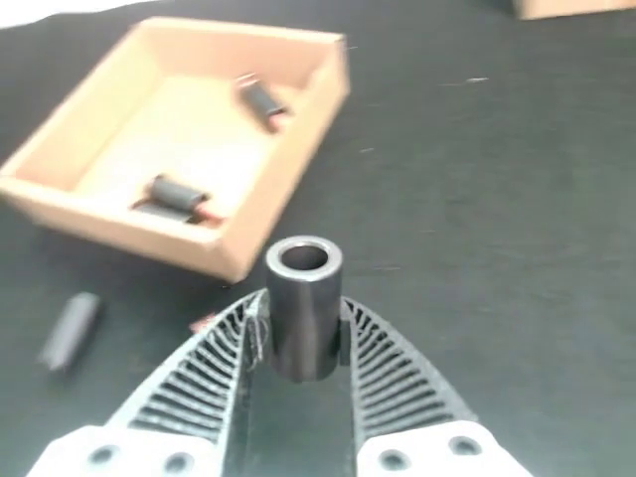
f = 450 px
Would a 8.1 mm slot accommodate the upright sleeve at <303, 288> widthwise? no
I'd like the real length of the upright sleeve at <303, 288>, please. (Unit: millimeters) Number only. 42
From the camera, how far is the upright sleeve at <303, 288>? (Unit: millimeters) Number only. 109
